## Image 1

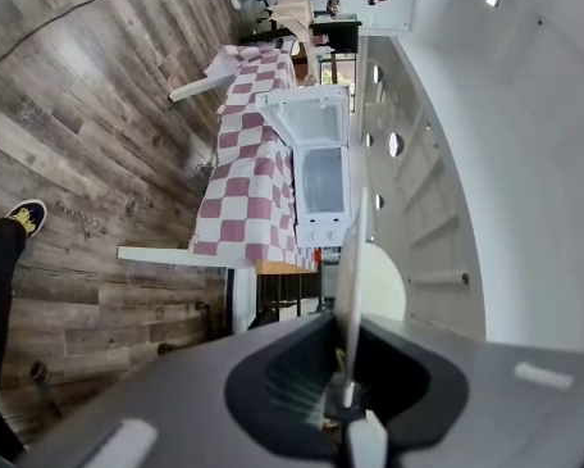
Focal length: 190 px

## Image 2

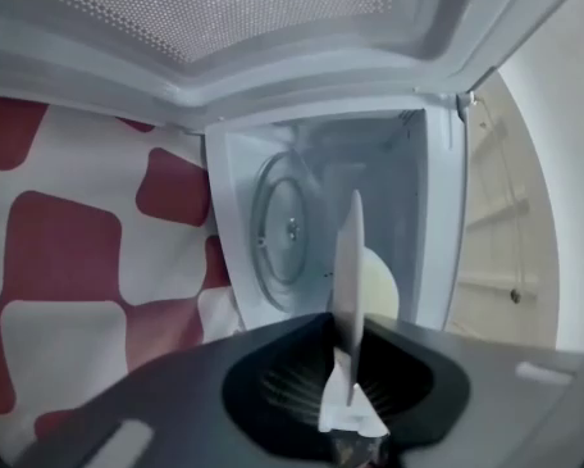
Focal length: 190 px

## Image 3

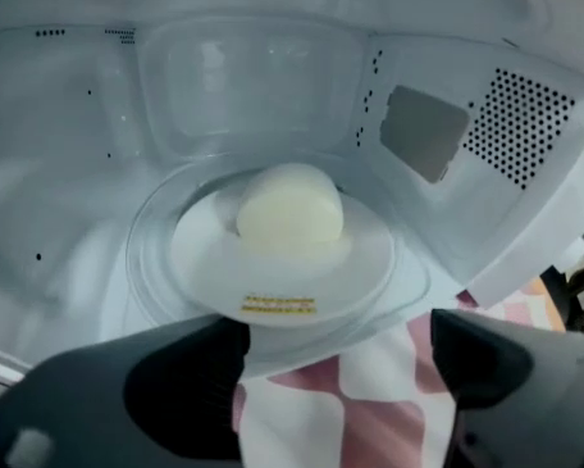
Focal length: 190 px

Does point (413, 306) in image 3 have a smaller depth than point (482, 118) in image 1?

yes

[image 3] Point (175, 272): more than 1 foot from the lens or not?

no

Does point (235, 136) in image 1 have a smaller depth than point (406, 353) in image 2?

no

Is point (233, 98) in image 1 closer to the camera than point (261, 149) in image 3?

no

